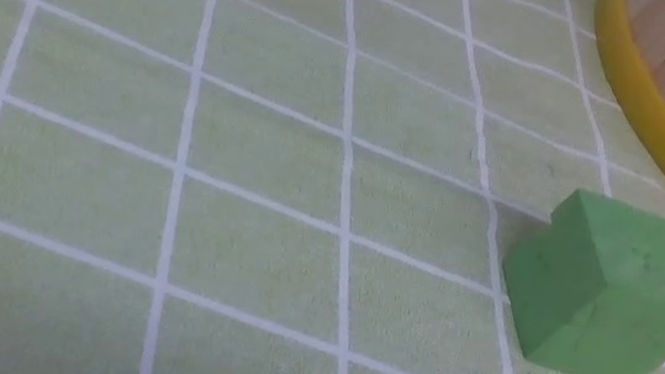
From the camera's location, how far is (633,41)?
42.2 centimetres

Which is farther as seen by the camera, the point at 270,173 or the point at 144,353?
the point at 270,173

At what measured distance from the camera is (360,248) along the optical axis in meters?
0.292

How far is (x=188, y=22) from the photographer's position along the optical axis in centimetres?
31.7

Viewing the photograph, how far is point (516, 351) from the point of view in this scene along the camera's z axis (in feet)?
0.978

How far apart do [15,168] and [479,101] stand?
0.568ft

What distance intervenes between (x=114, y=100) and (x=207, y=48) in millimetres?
43

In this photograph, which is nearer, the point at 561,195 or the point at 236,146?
the point at 236,146

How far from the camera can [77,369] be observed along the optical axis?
0.726 ft

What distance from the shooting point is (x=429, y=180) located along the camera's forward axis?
0.327 m

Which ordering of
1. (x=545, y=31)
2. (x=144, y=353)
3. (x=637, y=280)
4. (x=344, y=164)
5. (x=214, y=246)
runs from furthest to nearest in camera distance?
(x=545, y=31), (x=344, y=164), (x=637, y=280), (x=214, y=246), (x=144, y=353)

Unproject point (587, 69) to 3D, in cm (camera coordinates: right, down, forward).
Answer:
(9.3, -4.3, 42.4)

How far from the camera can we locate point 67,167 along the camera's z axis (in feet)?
0.839

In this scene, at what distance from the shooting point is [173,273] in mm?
252

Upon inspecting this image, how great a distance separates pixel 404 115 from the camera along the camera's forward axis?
0.342 meters

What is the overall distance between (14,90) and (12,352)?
0.074 meters

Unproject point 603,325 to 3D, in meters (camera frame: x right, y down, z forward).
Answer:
(0.068, 0.035, 0.290)

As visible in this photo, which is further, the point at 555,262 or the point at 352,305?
the point at 555,262

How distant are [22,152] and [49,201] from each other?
0.014 meters

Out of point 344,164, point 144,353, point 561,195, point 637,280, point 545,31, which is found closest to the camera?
point 144,353

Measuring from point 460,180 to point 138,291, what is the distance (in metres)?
0.125

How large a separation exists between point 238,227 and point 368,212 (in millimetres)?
45

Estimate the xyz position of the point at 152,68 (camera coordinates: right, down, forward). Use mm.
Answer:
(-48, -32, 295)
